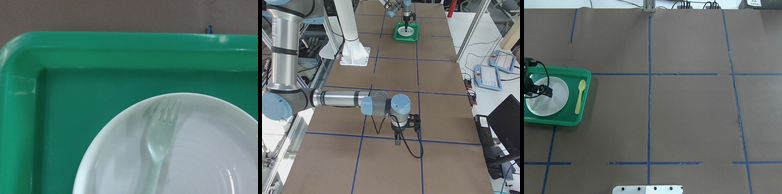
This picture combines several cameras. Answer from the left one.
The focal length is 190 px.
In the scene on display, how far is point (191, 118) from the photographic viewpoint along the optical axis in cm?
17.4

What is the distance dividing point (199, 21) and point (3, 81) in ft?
0.616

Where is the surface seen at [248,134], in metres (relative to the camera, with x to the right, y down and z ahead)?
(0.109, 0.033, 0.171)

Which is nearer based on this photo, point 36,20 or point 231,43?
point 231,43

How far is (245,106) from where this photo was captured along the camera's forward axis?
0.183 m

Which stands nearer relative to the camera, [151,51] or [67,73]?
[151,51]

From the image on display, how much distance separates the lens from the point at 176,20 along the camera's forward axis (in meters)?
0.188

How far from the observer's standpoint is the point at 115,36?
153 mm

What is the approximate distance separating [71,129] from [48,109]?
29 mm

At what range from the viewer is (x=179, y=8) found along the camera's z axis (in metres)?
0.189

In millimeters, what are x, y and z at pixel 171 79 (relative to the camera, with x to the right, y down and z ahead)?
(42, -18, 183)

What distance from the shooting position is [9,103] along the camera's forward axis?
6.09 inches

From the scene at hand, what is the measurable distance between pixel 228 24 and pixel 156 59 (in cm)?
8.8

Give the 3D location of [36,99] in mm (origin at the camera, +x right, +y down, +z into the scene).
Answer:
(-88, 1, 177)

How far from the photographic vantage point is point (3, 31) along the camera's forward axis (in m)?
0.185

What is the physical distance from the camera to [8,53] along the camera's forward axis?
151mm

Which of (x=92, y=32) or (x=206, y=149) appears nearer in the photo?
(x=92, y=32)

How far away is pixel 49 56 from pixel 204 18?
154 millimetres

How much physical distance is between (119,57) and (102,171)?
0.343 feet

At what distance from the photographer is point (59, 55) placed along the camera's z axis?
163 mm

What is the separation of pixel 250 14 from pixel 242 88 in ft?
0.252
